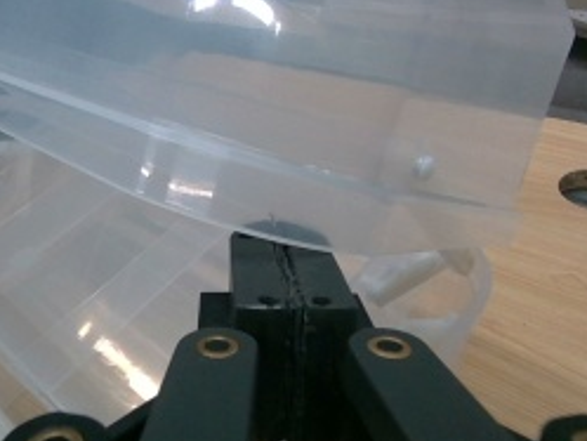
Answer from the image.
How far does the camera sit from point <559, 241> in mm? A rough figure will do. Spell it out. three hundred sixty-seven millimetres
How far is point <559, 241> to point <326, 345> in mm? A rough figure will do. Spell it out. three hundred thirty-one millimetres
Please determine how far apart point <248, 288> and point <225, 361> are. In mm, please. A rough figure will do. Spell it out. twenty millimetres
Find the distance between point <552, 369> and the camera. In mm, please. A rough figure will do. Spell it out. two hundred ninety-seven millimetres
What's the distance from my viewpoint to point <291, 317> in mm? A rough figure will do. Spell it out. eighty-four millimetres
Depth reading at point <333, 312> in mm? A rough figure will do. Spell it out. eighty-four millimetres
